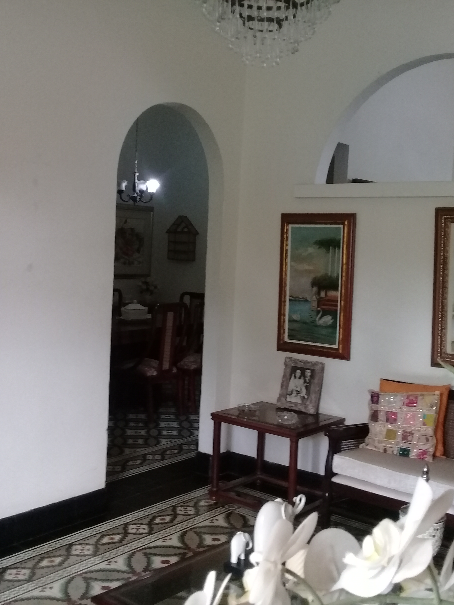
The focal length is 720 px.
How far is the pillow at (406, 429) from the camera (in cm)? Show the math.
Endpoints: (368, 425), (435, 425)
Physical size ≈ 37.2 cm
Size in pixels = 435 - 368 = 67 px
Depth = focal length × physical size / size in pixels = 720 × 37.2 / 67 = 399.8 cm
